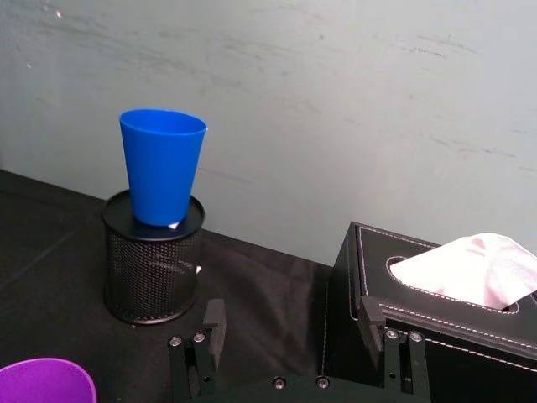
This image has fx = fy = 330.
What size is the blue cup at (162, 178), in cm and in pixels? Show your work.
Physical size: about 9.5 cm
Edges: (162, 110), (162, 225)
Size in the image = 225 - 110 = 115 px
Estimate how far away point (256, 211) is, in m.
0.722
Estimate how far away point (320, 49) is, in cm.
55.0
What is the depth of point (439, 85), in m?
0.533
